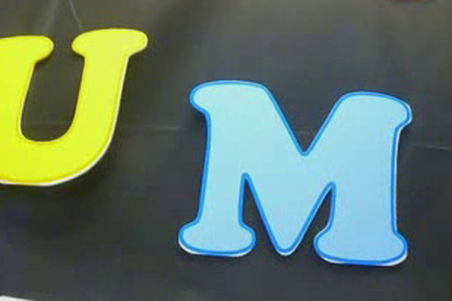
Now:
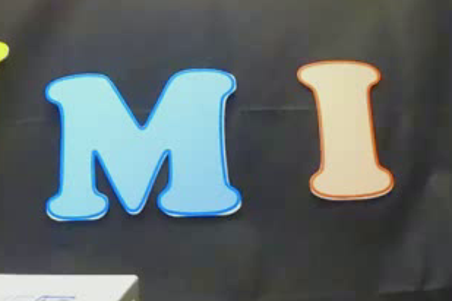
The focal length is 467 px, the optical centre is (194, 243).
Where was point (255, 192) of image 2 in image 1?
[421, 241]
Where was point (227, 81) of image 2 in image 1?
[402, 110]
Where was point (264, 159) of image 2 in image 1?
[431, 205]
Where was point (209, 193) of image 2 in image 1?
[374, 238]
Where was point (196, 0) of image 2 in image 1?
[364, 14]
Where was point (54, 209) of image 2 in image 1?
[189, 239]
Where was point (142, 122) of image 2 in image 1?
[304, 146]
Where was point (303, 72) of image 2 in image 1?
out of view
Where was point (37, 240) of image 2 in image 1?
[162, 274]
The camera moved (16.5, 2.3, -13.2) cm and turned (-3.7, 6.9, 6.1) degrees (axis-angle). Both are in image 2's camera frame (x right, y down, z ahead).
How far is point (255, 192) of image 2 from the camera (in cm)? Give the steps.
In image 1: (421, 241)
Lens distortion: too large to triangulate
Estimated depth ≈ 83.1 cm
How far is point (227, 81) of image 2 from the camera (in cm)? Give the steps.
In image 1: (402, 110)
Lens distortion: too large to triangulate
Estimated depth ≈ 83.1 cm
